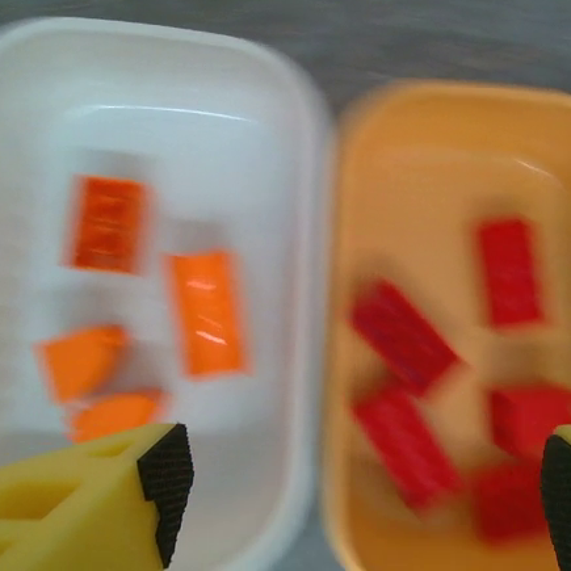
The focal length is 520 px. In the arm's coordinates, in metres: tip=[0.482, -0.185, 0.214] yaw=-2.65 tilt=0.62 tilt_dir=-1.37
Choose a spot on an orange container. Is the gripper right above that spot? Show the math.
Orange container: at (440, 158)
Going straight down, the gripper lands at: (307, 379)
Offset right in the image ≈ 0.084 m
Offset up in the image ≈ 0.123 m
Image right, in the arm's axes = (cos(yaw), sin(yaw)) = (cos(-2.65), sin(-2.65)) = (-0.882, -0.472)
Image up, in the arm's axes = (-sin(yaw), cos(yaw)) = (0.472, -0.882)
Move = offset right * image right + offset up * image up = 0.084 * (-0.882, -0.472) + 0.123 * (0.472, -0.882) = (-0.016, -0.148) m
Goal = tip + move = (0.482, -0.185) + (-0.016, -0.148) = (0.466, -0.333) m
Distance to move = sqrt((-0.016)^2 + (-0.148)^2) = 0.149 m
Lined up (within 0.02 m)? 0.149 >= 0.02, so no
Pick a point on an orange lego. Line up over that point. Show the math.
Orange lego: at (110, 209)
Going straight down, the gripper lands at: (307, 379)
Offset right in the image ≈ -0.096 m
Offset up in the image ≈ 0.082 m
Image right, in the arm's axes = (cos(yaw), sin(yaw)) = (cos(-2.65), sin(-2.65)) = (-0.882, -0.472)
Image up, in the arm's axes = (-sin(yaw), cos(yaw)) = (0.472, -0.882)
Move = offset right * image right + offset up * image up = -0.096 * (-0.882, -0.472) + 0.082 * (0.472, -0.882) = (0.123, -0.027) m
Goal = tip + move = (0.482, -0.185) + (0.123, -0.027) = (0.605, -0.212) m
Distance to move = sqrt(0.123^2 + (-0.027)^2) = 0.126 m
Lined up already (within 0.02 m)? 0.126 >= 0.02, so no
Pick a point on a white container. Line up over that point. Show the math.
White container: at (204, 117)
Going straight down, the gripper lands at: (307, 379)
Offset right in the image ≈ -0.053 m
Offset up in the image ≈ 0.137 m
Image right, in the arm's axes = (cos(yaw), sin(yaw)) = (cos(-2.65), sin(-2.65)) = (-0.882, -0.472)
Image up, in the arm's axes = (-sin(yaw), cos(yaw)) = (0.472, -0.882)
Move = offset right * image right + offset up * image up = -0.053 * (-0.882, -0.472) + 0.137 * (0.472, -0.882) = (0.111, -0.096) m
Goal = tip + move = (0.482, -0.185) + (0.111, -0.096) = (0.593, -0.281) m
Distance to move = sqrt(0.111^2 + (-0.096)^2) = 0.147 m
Lined up already (within 0.02 m)? 0.147 >= 0.02, so no
